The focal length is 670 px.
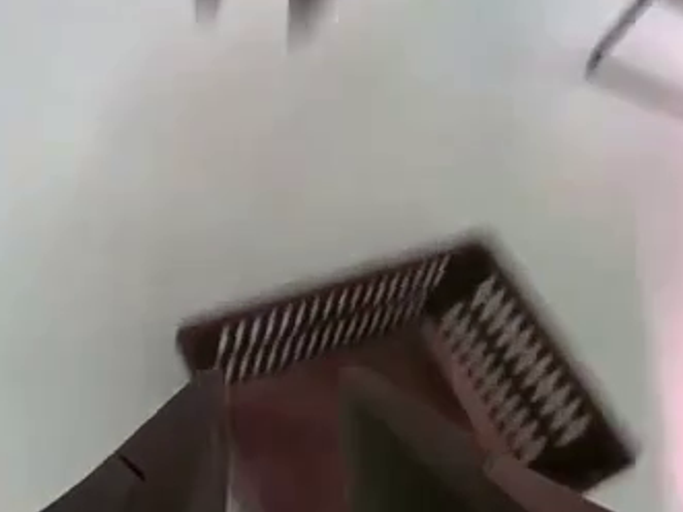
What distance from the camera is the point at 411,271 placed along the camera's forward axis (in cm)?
30.8

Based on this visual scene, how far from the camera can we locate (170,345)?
283mm

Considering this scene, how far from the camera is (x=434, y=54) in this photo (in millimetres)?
470

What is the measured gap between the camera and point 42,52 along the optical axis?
1.130ft

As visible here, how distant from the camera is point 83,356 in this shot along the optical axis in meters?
0.264

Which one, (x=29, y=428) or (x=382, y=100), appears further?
(x=382, y=100)

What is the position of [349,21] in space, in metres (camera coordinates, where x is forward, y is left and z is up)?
(0.456, -0.003, 0.153)

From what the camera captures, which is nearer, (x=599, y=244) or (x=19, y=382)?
(x=19, y=382)

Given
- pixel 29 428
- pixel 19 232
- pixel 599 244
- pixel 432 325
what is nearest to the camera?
pixel 29 428

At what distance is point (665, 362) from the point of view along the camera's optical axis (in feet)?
1.273

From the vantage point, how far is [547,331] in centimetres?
29.3

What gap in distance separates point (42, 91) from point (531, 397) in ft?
0.908

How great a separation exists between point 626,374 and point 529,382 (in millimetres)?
99

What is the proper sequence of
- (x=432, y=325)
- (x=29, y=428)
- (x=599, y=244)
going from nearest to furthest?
(x=29, y=428) → (x=432, y=325) → (x=599, y=244)

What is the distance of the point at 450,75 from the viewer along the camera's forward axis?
463 mm

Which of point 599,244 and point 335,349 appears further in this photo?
point 599,244

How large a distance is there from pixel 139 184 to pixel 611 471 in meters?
0.240

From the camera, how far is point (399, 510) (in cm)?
8.2

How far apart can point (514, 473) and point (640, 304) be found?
364mm

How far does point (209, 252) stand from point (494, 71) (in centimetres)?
26.5

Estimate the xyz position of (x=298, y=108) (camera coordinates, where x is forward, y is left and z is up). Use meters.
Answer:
(0.394, 0.026, 0.085)

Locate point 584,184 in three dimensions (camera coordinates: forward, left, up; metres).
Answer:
(0.450, -0.149, 0.044)

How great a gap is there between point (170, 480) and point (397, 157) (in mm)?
347
